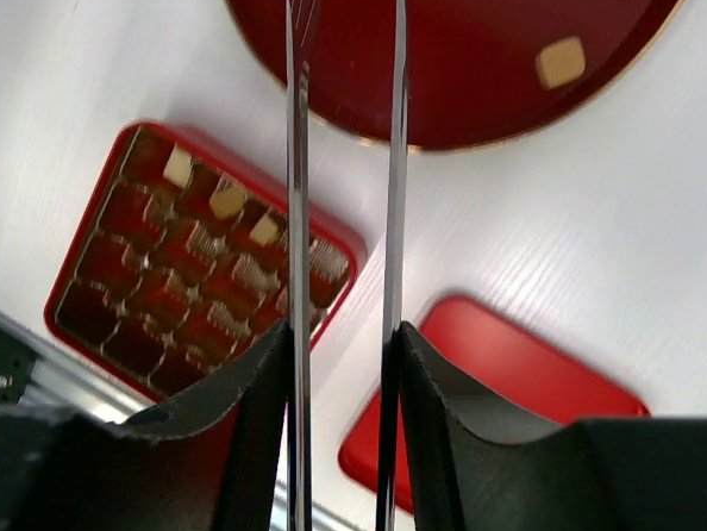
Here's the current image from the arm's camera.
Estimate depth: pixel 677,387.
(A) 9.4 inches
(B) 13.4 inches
(B)
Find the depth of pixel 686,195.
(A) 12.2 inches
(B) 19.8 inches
(A)
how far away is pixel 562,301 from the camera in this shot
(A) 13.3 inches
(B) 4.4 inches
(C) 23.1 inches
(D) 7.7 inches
(A)
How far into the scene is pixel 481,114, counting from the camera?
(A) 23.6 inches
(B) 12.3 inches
(B)
